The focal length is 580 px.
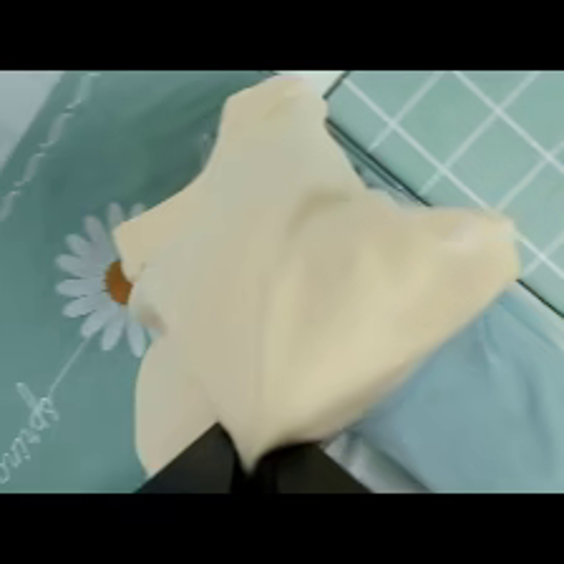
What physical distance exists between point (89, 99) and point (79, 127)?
0.074 ft

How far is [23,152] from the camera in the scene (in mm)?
465

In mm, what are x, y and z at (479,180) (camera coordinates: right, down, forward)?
(167, -95, 410)

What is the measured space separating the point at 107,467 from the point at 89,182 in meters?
0.25

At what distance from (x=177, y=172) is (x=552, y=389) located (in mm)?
318

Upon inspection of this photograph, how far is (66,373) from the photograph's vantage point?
49.8cm

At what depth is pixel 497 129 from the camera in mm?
404

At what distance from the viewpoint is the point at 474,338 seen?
408 mm

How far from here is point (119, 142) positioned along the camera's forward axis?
1.486 feet

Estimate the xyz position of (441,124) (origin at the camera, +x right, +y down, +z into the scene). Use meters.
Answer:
(0.139, -0.134, 0.407)

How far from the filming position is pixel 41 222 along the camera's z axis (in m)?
0.47

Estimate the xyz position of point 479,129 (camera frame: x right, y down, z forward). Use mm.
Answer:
(164, -129, 405)

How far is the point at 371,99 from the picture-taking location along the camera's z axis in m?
0.41

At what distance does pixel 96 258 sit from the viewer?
47.3 centimetres

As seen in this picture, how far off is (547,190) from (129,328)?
33.3 centimetres

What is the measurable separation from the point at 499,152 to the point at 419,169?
0.06 m

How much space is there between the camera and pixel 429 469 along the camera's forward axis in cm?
43.1

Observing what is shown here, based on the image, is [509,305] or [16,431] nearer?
[509,305]

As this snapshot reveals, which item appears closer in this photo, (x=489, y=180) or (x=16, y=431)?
(x=489, y=180)
